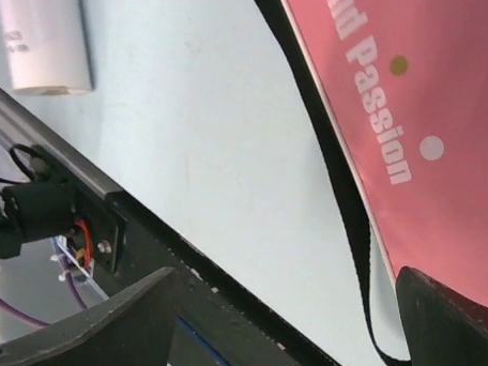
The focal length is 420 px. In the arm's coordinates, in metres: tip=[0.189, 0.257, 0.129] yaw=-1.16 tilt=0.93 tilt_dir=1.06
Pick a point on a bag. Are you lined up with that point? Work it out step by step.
Bag: pixel (459, 78)
Spot straight below the gripper: (393, 229)
Gap right in the image ≈ 0.033 m
Gap up in the image ≈ 0.070 m
Image right, in the arm's axes = (cos(yaw), sin(yaw)) = (cos(-1.16), sin(-1.16)) = (0.399, -0.917)
Image up, in the arm's axes = (-sin(yaw), cos(yaw)) = (0.917, 0.399)
Move = gap right * image right + gap up * image up = 0.033 * (0.399, -0.917) + 0.070 * (0.917, 0.399) = (0.077, -0.002) m
Target = tip + move = (0.189, 0.257) + (0.077, -0.002) = (0.266, 0.255) m
Length of the move = sqrt(0.077^2 + (-0.002)^2) = 0.077 m
Lined up (within 0.02 m)? 0.077 >= 0.02, so no
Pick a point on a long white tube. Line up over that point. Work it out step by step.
Long white tube: pixel (37, 1)
Spot straight below the gripper: (393, 229)
Gap right in the image ≈ -0.319 m
Gap up in the image ≈ 0.164 m
Image right, in the arm's axes = (cos(yaw), sin(yaw)) = (cos(-1.16), sin(-1.16)) = (0.399, -0.917)
Image up, in the arm's axes = (-sin(yaw), cos(yaw)) = (0.917, 0.399)
Move = gap right * image right + gap up * image up = -0.319 * (0.399, -0.917) + 0.164 * (0.917, 0.399) = (0.023, 0.358) m
Target = tip + move = (0.189, 0.257) + (0.023, 0.358) = (0.212, 0.615) m
Length of the move = sqrt(0.023^2 + 0.358^2) = 0.359 m
Lined up already (within 0.02 m)? 0.359 >= 0.02, so no
